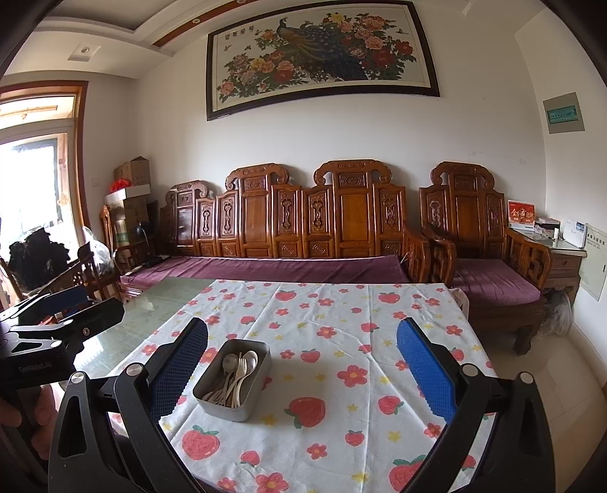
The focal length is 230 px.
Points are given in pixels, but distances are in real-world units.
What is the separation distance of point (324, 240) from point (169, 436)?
4.612 ft

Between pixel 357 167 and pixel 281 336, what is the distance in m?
1.22

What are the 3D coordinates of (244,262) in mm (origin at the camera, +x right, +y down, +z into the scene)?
(-407, 47, 1604)

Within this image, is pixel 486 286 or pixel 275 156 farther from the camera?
pixel 275 156

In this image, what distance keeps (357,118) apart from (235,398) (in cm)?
164.5

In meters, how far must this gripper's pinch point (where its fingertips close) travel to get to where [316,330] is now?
0.56

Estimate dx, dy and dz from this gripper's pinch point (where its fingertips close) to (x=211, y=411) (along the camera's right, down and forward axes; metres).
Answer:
(-0.185, 0.277, 0.241)

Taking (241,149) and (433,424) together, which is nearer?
(433,424)

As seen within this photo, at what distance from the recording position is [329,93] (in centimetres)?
133.5

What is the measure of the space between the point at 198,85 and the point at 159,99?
525 millimetres

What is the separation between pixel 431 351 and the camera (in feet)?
0.26

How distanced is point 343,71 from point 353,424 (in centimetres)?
185.6

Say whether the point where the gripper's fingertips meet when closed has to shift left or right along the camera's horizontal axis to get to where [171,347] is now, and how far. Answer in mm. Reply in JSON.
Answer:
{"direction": "left", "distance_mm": 56}

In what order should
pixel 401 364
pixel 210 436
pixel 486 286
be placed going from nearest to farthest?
pixel 210 436, pixel 401 364, pixel 486 286

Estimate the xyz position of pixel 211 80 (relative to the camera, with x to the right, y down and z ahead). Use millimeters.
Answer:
(-774, -1492, 1466)

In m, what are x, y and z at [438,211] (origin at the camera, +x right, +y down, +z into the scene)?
(0.903, -0.298, 1.346)

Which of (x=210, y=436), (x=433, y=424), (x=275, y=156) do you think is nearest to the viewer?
(x=433, y=424)

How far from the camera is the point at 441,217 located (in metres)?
1.34

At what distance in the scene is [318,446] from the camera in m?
0.31

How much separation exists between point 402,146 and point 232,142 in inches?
49.92

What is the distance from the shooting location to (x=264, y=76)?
4.528 feet

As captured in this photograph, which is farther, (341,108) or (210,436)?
(341,108)

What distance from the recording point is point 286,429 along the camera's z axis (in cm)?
35.4

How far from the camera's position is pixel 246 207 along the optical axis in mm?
1693

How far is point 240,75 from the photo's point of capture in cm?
140.8

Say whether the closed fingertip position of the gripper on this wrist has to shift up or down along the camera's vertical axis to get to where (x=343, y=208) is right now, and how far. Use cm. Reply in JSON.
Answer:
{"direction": "up", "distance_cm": 35.1}

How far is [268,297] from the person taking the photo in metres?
0.87
